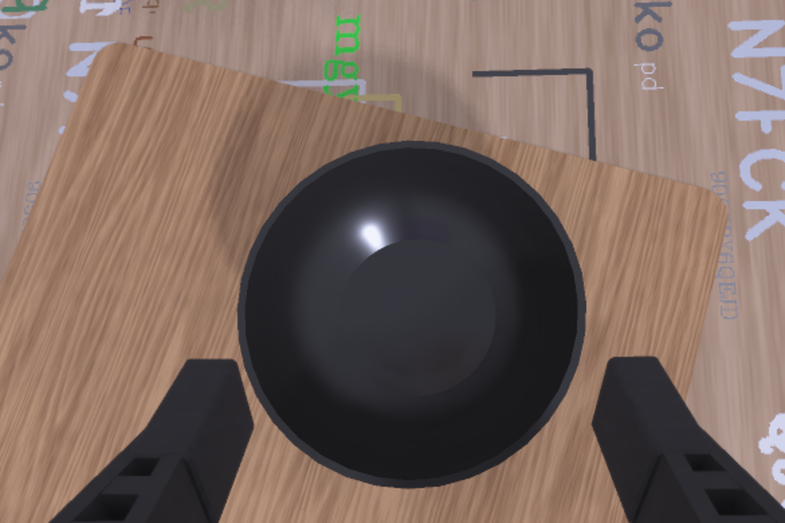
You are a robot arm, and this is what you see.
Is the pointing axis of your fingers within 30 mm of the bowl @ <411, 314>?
No.

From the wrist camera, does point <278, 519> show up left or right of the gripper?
left

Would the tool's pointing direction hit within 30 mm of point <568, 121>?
No.

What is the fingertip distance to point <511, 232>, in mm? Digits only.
119

